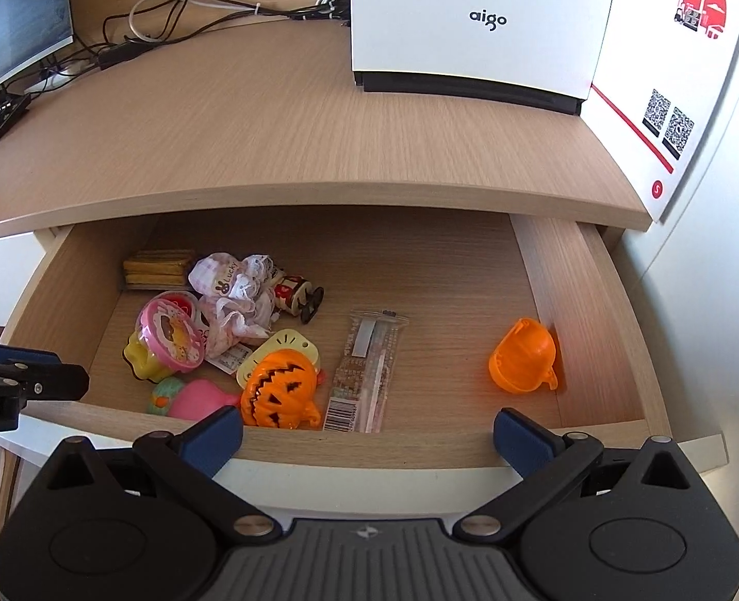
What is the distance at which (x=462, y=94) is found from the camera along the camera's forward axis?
0.994ft

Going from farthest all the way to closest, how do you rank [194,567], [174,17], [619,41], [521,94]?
[174,17] > [521,94] > [619,41] > [194,567]

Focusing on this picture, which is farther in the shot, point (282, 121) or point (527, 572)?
point (282, 121)

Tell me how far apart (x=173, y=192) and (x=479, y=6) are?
26.9cm

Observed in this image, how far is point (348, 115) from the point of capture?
0.930ft

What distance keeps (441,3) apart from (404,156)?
0.489ft

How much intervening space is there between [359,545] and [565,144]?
313 mm

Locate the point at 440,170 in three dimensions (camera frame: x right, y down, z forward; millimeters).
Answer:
(44, -82, 233)

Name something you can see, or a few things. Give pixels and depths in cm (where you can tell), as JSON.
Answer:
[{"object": "pink toy", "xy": [203, 398]}, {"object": "desk", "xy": [311, 142], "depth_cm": 25.5}, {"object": "open drawer", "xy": [543, 262]}, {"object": "orange cup", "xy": [523, 357]}, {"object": "pumpkin toy", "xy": [281, 391]}]

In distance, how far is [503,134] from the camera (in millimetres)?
268

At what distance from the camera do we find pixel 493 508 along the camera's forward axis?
6.0 cm

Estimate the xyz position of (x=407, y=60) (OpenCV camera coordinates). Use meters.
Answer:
(0.031, -0.202, 0.282)

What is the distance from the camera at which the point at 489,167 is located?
238 millimetres

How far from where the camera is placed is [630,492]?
5.6 centimetres

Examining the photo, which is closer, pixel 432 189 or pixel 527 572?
pixel 527 572

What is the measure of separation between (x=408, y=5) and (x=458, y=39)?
1.93 inches

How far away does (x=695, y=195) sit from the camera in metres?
0.181

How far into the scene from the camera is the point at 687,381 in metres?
0.181
